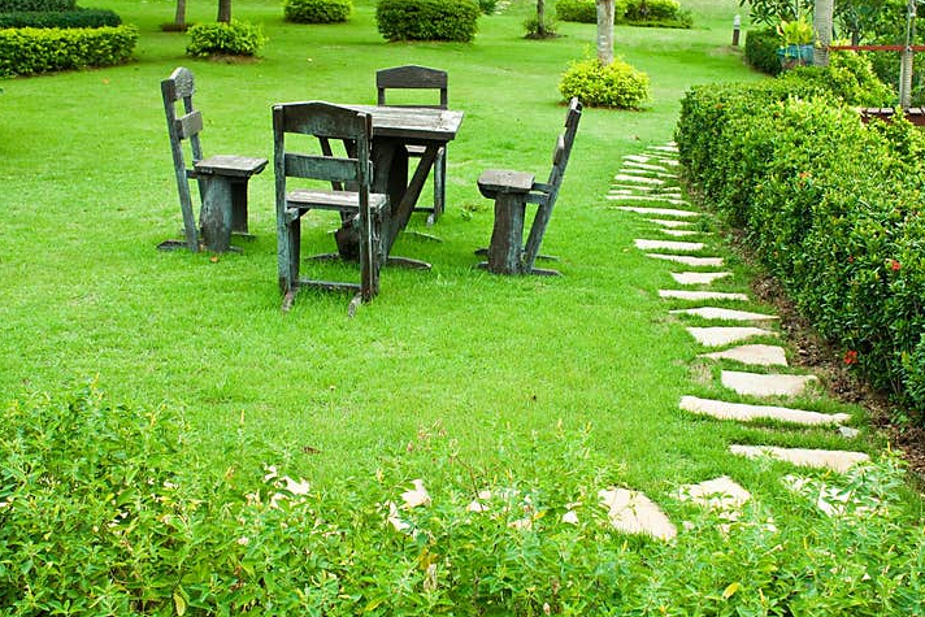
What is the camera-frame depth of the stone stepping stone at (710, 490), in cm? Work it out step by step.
Edge pixels: (678, 498), (747, 490)
True size parallel to the image plane ≈ 24.8 cm
Size in pixels = √((747 − 678)² + (498 − 490)²) = 69 px
Focal length ≈ 1210 px
Distance = focal length × true size / size in pixels = 1210 × 24.8 / 69 = 434.9 cm
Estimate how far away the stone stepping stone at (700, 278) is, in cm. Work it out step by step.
Edge pixels: (670, 274), (730, 274)
True size parallel to the image plane ≈ 37.5 cm
Size in pixels = 730 − 670 = 60 px
Distance = focal length × true size / size in pixels = 1210 × 37.5 / 60 = 756.2 cm
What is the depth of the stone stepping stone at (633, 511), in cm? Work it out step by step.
Edge pixels: (600, 491), (676, 536)
True size parallel to the image plane ≈ 29.1 cm
Size in pixels = √((676 − 600)² + (536 − 491)²) = 88 px
Distance = focal length × true size / size in pixels = 1210 × 29.1 / 88 = 400.1 cm
